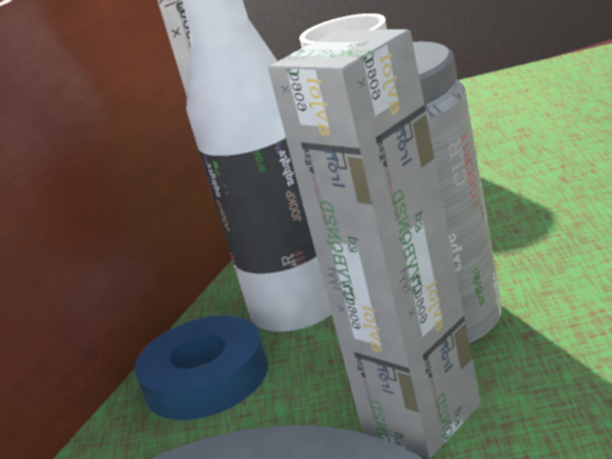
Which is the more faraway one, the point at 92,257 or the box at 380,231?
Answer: The point at 92,257
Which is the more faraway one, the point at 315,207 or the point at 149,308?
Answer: The point at 149,308
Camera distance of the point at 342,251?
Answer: 15.5 inches
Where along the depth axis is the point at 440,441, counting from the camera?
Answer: 16.8 inches
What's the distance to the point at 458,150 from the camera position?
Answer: 17.6 inches
